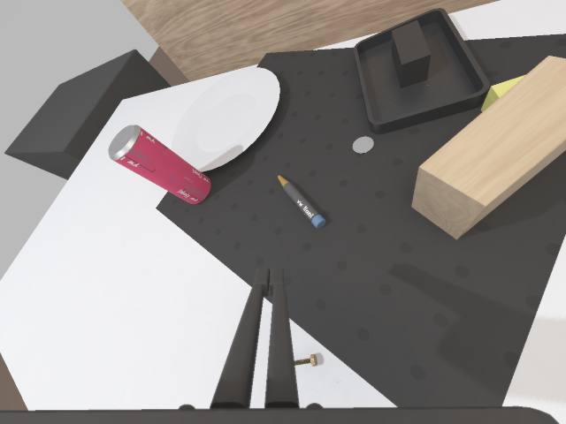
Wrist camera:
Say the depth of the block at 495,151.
It's about 5.7 inches away.
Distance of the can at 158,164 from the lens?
I'd estimate 11.1 inches.
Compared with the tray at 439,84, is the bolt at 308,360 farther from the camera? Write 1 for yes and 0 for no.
0
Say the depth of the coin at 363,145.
The coin at 363,145 sits about 10.7 inches away.
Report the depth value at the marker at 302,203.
The marker at 302,203 sits about 10.3 inches away.
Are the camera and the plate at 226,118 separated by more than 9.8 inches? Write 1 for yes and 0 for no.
1
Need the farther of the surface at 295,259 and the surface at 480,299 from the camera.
The surface at 295,259 lies farther out.
